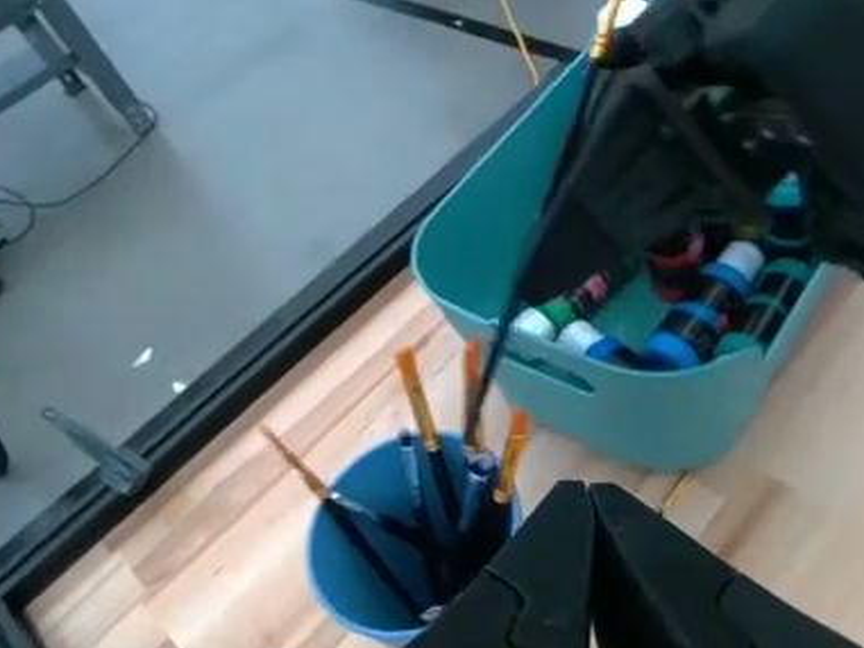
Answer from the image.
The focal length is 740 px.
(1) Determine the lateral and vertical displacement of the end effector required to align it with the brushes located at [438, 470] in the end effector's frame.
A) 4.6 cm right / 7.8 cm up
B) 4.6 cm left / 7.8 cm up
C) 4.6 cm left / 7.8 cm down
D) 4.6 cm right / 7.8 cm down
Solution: C)
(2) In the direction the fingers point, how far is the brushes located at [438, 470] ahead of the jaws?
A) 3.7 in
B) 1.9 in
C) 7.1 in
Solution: C)
